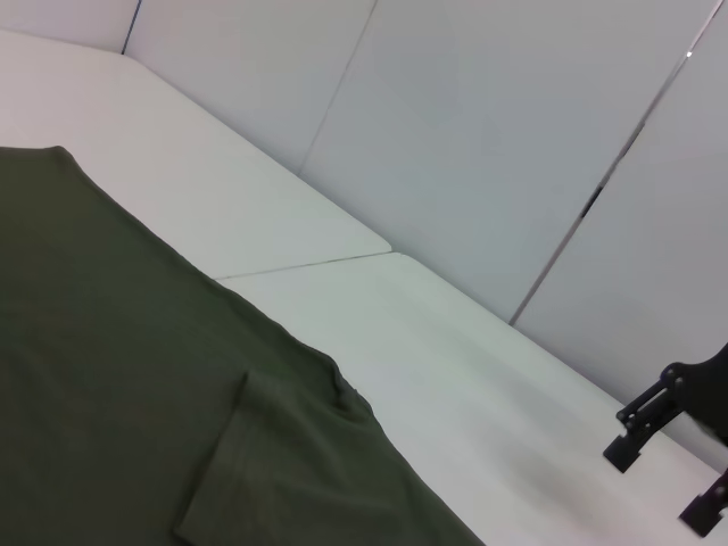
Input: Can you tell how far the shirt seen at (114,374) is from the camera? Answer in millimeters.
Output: 454 millimeters
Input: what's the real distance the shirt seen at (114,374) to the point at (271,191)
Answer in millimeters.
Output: 496 millimeters
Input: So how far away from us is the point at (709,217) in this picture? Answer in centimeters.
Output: 77.4 centimeters
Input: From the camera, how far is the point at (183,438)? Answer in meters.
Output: 0.429 meters
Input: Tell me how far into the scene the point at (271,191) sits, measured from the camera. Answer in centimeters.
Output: 91.5 centimeters
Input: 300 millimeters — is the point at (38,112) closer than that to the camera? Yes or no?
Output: no
